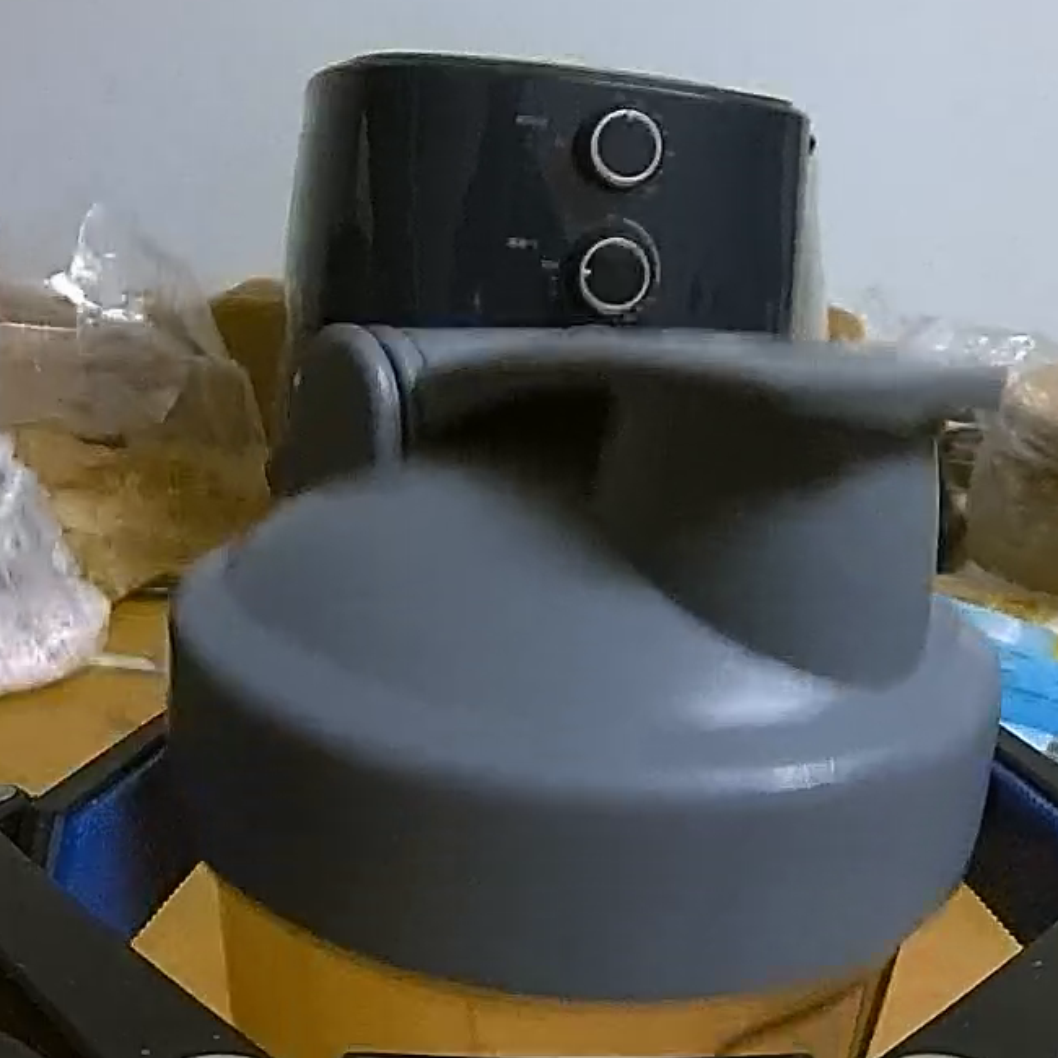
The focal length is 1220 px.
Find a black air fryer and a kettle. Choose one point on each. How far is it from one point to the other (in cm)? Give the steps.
Black air fryer: pixel (463, 191), depth ≈ 52.0 cm
Kettle: pixel (588, 720), depth ≈ 8.8 cm
Offset in the image plane ≈ 14.2 cm
Depth offset = 52.0 - 8.8 = 43.2 cm
Total distance = √(offset in the image plane² + depth offset²) = √(14.2² + 43.2²) = 45.5 cm
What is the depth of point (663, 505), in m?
0.096
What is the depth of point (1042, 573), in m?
0.617
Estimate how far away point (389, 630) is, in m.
0.094
